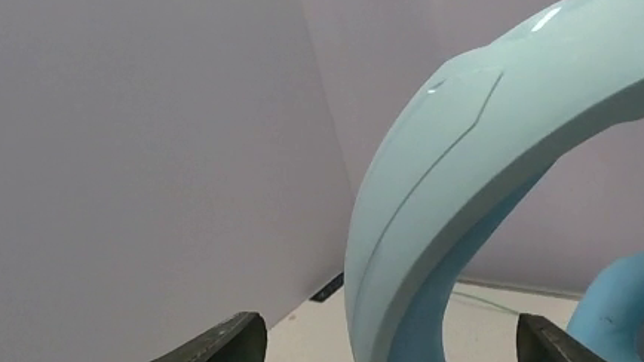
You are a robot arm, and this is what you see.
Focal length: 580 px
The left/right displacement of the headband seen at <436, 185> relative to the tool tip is 1 centimeter right.
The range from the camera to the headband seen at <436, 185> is 13 centimeters.
